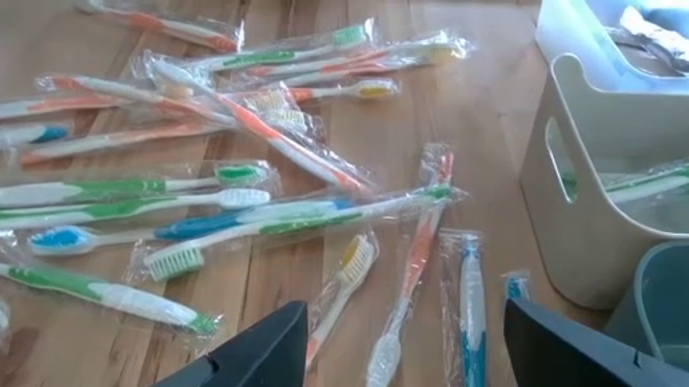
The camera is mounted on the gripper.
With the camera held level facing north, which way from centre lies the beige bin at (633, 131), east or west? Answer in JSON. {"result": "east"}
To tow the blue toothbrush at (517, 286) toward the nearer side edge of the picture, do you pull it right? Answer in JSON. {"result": "yes"}
